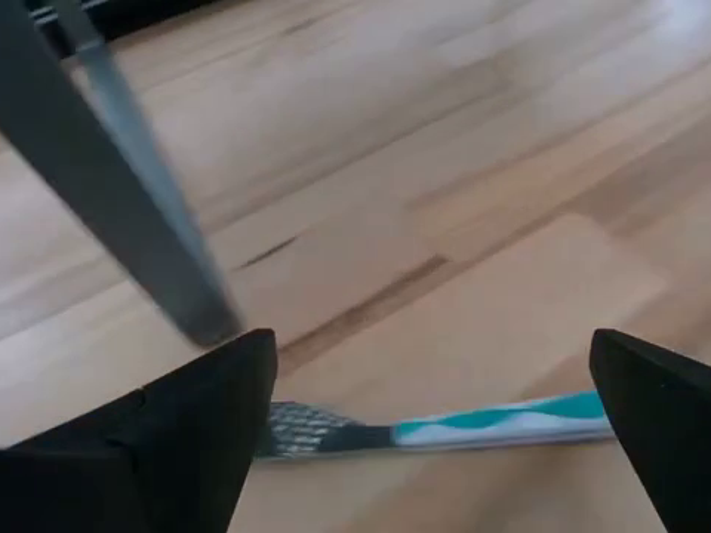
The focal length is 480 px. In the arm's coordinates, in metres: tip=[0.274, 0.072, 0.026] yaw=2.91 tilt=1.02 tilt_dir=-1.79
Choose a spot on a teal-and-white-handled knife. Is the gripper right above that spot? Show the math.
Teal-and-white-handled knife: pixel (510, 422)
Going straight down, the gripper lands at: (432, 412)
Gap right in the picture ~ 0.020 m
Gap up in the picture ~ -0.006 m
Picture right, in the arm's axes = (cos(yaw), sin(yaw)) = (cos(2.91), sin(2.91)) = (-0.973, 0.230)
Picture up, in the arm's axes = (-sin(yaw), cos(yaw)) = (-0.230, -0.973)
Move = gap right * picture right + gap up * picture up = 0.020 * (-0.973, 0.230) + (-0.006) * (-0.230, -0.973) = (-0.018, 0.010) m
Goal = tip + move = (0.274, 0.072) + (-0.018, 0.010) = (0.256, 0.082) m
Distance to move = sqrt((-0.018)**2 + 0.010**2) = 0.021 m
Lined up (within 0.02 m)? 0.021 >= 0.02, so no
